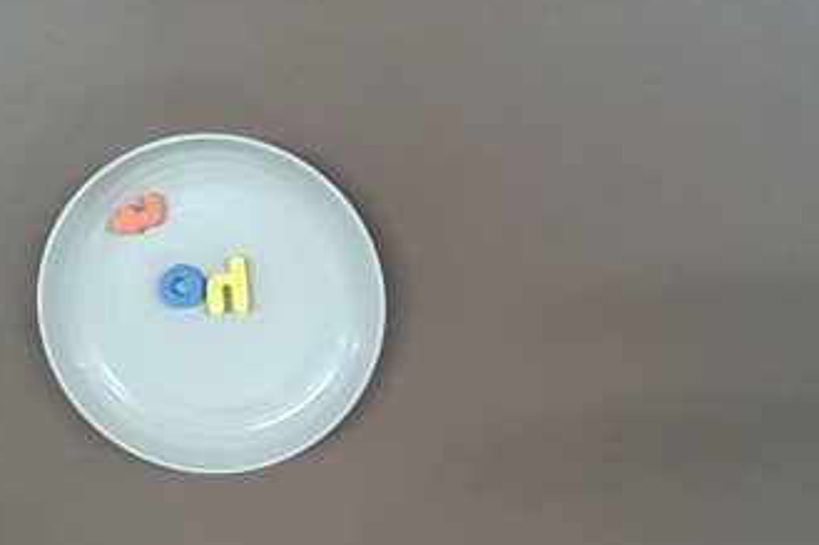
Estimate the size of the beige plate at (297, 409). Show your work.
Real size ≈ 20.0 cm
Edges: (36, 304), (387, 304)
Apparent size = 387 − 36 = 351 px
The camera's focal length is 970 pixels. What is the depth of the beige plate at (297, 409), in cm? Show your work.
Distance = focal length × real size / apparent size = 970 × 20.0 / 351 = 55.3 cm
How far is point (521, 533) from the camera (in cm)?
61.7
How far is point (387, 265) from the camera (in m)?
0.571
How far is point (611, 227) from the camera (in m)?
0.569
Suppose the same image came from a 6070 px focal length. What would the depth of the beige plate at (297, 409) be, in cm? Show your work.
Distance = focal length × real size / apparent size = 6070 × 20.0 / 351 = 345.9 cm
